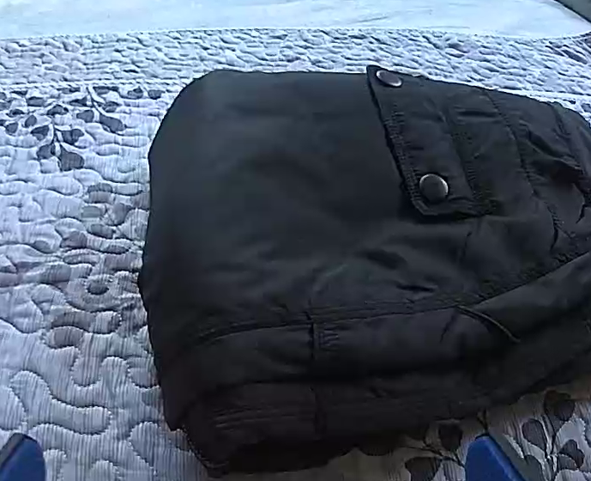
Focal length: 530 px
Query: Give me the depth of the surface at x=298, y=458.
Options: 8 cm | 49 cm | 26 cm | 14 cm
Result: 26 cm
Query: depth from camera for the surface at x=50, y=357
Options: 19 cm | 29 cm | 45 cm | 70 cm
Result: 29 cm
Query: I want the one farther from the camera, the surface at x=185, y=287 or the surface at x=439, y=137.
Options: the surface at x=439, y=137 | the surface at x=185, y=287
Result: the surface at x=439, y=137
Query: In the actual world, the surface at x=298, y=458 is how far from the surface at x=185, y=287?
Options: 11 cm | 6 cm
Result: 11 cm
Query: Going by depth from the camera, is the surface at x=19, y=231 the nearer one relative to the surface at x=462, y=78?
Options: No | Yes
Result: Yes
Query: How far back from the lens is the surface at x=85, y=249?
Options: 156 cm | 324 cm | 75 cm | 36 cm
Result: 36 cm
